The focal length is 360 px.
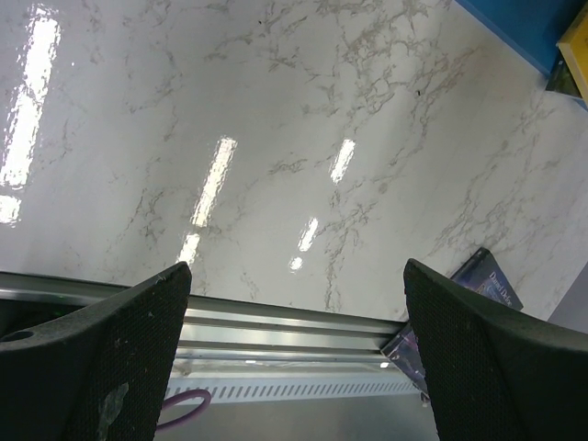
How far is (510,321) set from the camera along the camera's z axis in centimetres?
8.5

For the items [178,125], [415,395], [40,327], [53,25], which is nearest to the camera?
[40,327]

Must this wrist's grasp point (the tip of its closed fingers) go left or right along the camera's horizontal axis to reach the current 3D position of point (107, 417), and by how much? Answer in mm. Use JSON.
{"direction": "left", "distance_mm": 46}

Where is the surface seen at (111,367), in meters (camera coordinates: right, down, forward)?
(-0.047, 0.037, 0.090)

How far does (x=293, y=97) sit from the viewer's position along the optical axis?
0.319 meters

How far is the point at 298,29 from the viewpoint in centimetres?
29.7

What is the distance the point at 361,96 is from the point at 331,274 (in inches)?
7.94

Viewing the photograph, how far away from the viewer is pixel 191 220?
1.065ft

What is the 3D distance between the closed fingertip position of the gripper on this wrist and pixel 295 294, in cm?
27.4

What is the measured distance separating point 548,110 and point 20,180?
1.940 feet

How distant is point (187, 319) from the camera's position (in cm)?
36.6

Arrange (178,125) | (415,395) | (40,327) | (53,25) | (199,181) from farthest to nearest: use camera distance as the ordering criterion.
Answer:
(415,395), (199,181), (178,125), (53,25), (40,327)

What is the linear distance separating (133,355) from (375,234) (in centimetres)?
35.9

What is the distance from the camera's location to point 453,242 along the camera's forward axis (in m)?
0.504

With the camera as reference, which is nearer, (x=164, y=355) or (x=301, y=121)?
(x=164, y=355)

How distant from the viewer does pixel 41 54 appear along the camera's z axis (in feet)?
0.766

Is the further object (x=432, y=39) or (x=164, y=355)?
(x=432, y=39)

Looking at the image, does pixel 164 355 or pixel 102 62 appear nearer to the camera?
pixel 164 355

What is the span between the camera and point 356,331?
492 millimetres

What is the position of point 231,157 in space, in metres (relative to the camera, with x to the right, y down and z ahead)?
(-0.060, -0.057, 0.317)

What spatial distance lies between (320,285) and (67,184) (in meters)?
0.275

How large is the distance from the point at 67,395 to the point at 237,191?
10.55 inches

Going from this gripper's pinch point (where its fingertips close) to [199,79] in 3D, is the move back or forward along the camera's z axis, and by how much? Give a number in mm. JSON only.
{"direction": "forward", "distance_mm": 131}

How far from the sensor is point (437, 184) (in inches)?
17.42

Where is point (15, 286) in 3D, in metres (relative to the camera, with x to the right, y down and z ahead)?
(-0.225, 0.051, 0.282)

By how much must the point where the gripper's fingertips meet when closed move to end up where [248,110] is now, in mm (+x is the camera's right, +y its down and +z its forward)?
(-42, -114, 158)

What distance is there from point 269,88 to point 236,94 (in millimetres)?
30
